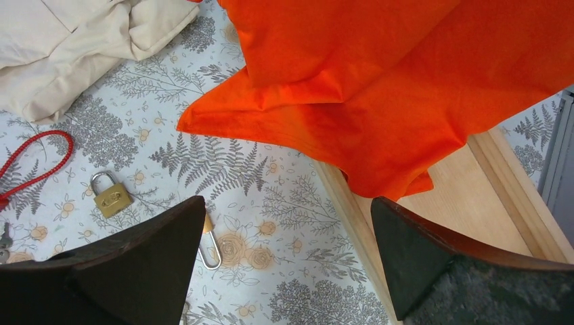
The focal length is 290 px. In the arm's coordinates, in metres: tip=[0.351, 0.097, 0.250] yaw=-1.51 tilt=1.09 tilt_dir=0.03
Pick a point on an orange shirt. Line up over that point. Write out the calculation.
Orange shirt: pixel (380, 89)
Going straight down, the gripper lands at: (276, 218)
Gap right in the image: about 0.137 m
Gap up in the image: about 0.172 m
Image right, in the arm's axes = (cos(yaw), sin(yaw)) = (cos(-1.51), sin(-1.51)) = (0.061, -0.998)
Image up, in the arm's axes = (-sin(yaw), cos(yaw)) = (0.998, 0.061)
Move = gap right * image right + gap up * image up = 0.137 * (0.061, -0.998) + 0.172 * (0.998, 0.061) = (0.180, -0.126) m
New position = tip + move = (0.351, 0.097) + (0.180, -0.126) = (0.531, -0.029) m
Length of the move = sqrt(0.180^2 + (-0.126)^2) = 0.220 m
Lined up before moving (within 0.02 m)? 0.220 >= 0.02, so no
